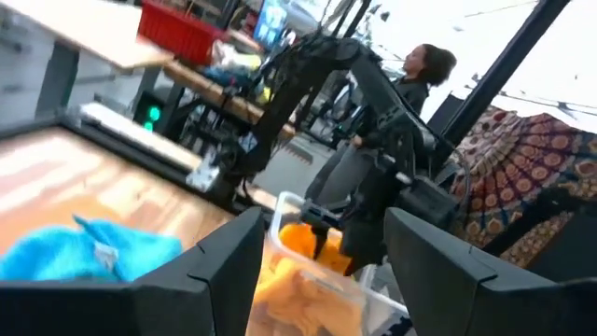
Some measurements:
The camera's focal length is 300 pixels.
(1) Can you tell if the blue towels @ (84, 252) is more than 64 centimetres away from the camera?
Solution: No
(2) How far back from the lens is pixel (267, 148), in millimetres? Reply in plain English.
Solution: The camera is separated from pixel (267, 148) by 652 millimetres.
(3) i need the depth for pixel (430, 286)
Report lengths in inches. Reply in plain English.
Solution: Pixel (430, 286) has a depth from the camera of 3.0 inches.
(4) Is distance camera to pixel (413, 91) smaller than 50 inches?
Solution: No
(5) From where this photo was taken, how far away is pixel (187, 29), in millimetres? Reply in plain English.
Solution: Relative to the camera, pixel (187, 29) sits at a depth of 1759 millimetres.
